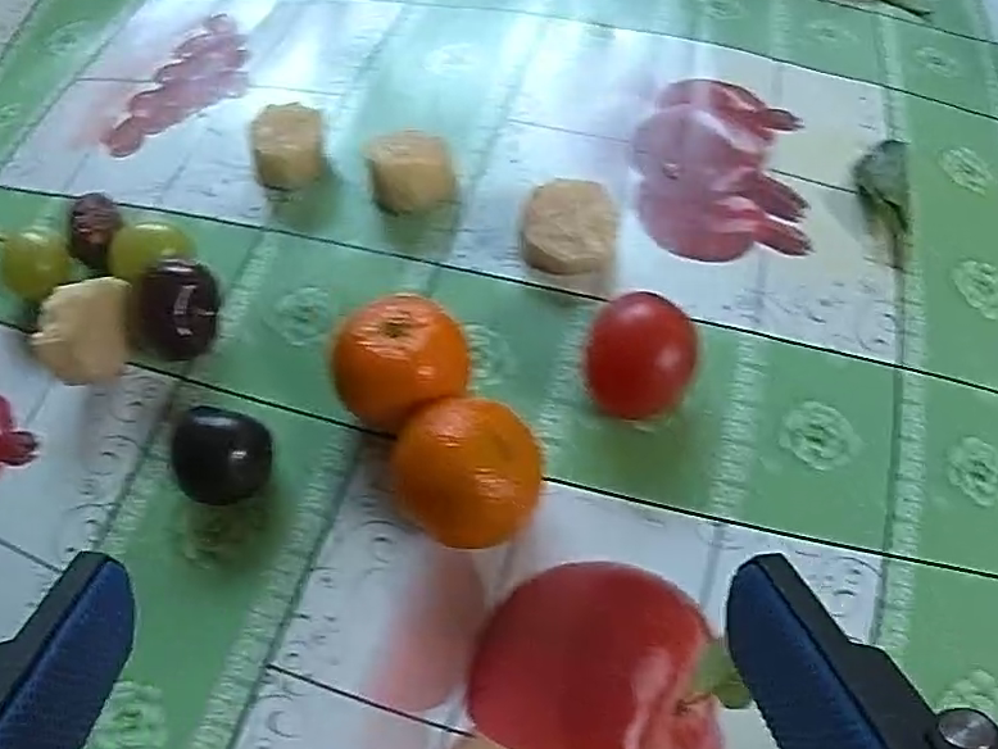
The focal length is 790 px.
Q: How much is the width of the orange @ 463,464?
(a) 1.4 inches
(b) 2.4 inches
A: a
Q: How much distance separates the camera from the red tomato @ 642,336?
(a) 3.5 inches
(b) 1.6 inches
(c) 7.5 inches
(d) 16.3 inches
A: c
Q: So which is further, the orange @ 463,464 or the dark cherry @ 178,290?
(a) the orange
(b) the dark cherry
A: b
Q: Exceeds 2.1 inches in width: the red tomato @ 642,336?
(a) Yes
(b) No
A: b
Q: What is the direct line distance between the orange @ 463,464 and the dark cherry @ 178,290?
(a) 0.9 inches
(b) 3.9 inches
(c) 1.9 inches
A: b
